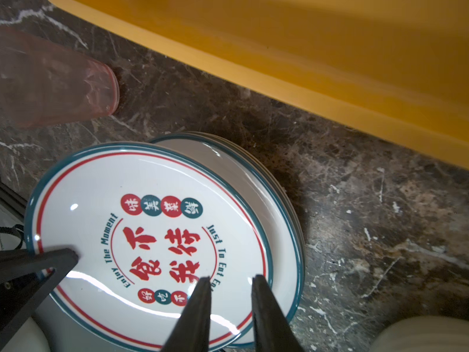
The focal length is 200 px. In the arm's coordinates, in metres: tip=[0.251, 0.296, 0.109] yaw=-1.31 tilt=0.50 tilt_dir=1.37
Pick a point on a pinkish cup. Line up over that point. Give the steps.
Pinkish cup: pixel (53, 87)
Where the gripper would land: (259, 236)
Gap right in the image ~ -0.180 m
Gap up in the image ~ 0.097 m
Image right, in the arm's axes = (cos(yaw), sin(yaw)) = (cos(-1.31), sin(-1.31)) = (0.258, -0.966)
Image up, in the arm's axes = (-sin(yaw), cos(yaw)) = (0.966, 0.258)
Move = gap right * image right + gap up * image up = -0.180 * (0.258, -0.966) + 0.097 * (0.966, 0.258) = (0.047, 0.199) m
Target = tip + move = (0.251, 0.296) + (0.047, 0.199) = (0.298, 0.495) m
Distance to move = sqrt(0.047**2 + 0.199**2) = 0.204 m
Lined up before moving (within 0.02 m)? 0.204 >= 0.02, so no
